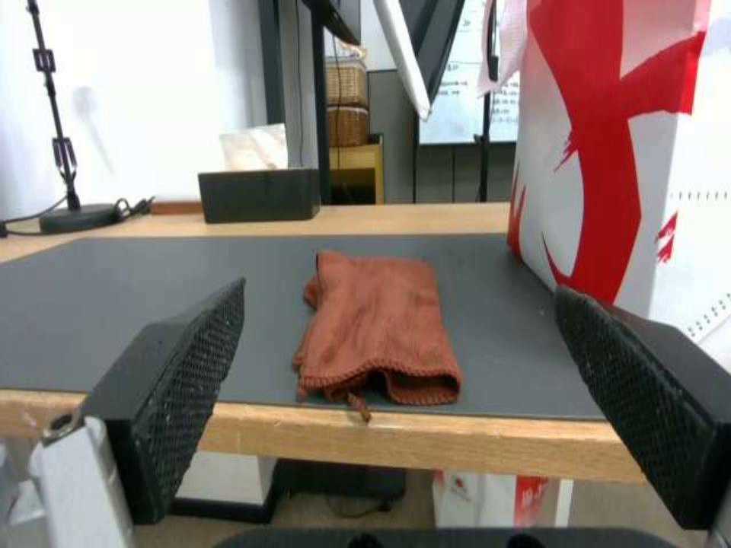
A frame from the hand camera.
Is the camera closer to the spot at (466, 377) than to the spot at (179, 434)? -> no
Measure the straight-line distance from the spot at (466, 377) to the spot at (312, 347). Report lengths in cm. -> 10.8
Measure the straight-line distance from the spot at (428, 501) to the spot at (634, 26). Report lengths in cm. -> 109.4
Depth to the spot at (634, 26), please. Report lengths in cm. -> 23.5
